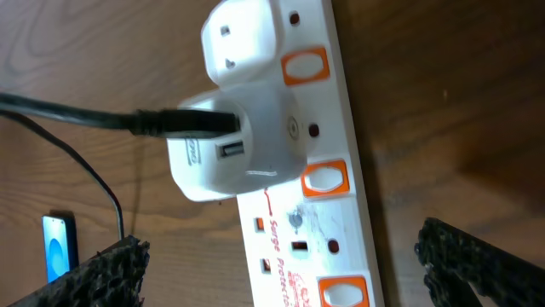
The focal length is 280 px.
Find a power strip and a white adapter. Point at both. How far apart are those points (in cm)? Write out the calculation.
Power strip: pixel (312, 269), depth: about 13.5 cm
White adapter: pixel (224, 166), depth: about 11.8 cm
Offset across the image: about 6.5 cm
Depth offset = 13.5 - 11.8 = 1.7 cm
Straight-line distance = sqrt(offset across the image^2 + depth offset^2) = sqrt(6.5^2 + 1.7^2) = 6.7 cm
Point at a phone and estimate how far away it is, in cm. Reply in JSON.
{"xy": [60, 226], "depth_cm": 32.8}
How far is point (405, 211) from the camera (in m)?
0.136
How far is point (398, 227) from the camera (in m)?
0.138
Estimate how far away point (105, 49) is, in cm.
27.7
